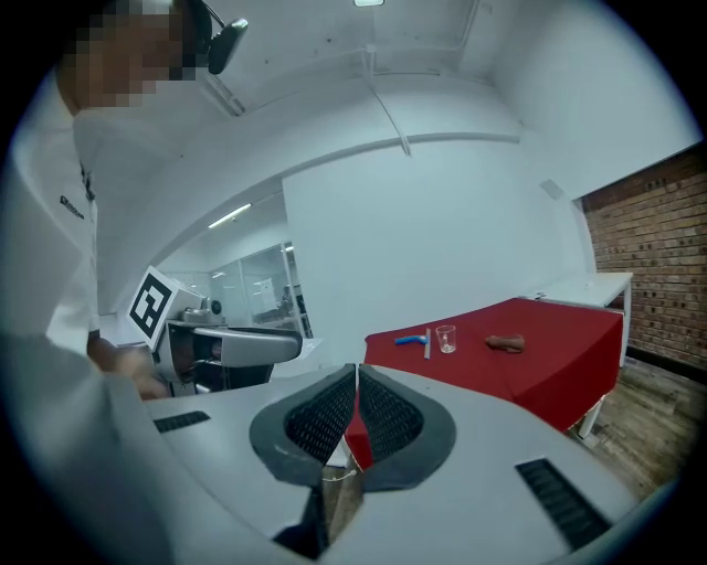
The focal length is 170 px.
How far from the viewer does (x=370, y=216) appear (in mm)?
1130

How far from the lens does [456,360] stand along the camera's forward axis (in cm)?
54.8

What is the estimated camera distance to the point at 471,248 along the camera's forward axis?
3.408 ft

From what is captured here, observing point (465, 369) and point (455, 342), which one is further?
point (455, 342)

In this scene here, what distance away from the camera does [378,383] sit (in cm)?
8.1

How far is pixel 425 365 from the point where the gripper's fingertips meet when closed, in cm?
61.3

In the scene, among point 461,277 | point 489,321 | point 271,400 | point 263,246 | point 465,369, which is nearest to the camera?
point 271,400

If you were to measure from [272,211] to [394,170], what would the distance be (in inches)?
124.20

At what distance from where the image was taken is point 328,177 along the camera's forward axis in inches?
46.11

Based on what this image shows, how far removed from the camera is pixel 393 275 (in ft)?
3.634

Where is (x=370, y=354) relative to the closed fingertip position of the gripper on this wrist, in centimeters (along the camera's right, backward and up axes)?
(7.5, -70.5, -31.4)

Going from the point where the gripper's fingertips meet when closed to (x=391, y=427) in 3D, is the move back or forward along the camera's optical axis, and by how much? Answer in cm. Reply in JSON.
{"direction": "back", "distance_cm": 4.2}

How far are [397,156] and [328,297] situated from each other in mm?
1221

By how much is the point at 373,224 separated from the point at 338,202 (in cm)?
31.9

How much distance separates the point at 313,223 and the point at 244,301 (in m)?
3.293

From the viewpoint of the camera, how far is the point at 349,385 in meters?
0.096

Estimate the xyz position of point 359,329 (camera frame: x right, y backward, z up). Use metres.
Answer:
(0.016, -1.136, -0.322)

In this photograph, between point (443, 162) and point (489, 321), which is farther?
point (443, 162)

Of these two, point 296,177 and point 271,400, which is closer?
point 271,400

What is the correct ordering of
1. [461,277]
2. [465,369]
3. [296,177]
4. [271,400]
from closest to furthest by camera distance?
[271,400]
[465,369]
[461,277]
[296,177]

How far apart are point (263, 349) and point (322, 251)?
1.086m

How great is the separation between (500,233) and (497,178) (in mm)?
504

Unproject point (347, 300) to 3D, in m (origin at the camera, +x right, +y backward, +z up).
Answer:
(-0.068, -1.147, -0.121)

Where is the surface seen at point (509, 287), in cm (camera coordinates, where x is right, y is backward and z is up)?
(114.6, -99.4, -3.1)

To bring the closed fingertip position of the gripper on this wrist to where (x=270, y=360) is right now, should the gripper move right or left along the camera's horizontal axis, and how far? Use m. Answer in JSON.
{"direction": "left", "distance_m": 0.078}

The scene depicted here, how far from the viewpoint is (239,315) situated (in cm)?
341.1

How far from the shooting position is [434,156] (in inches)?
42.18
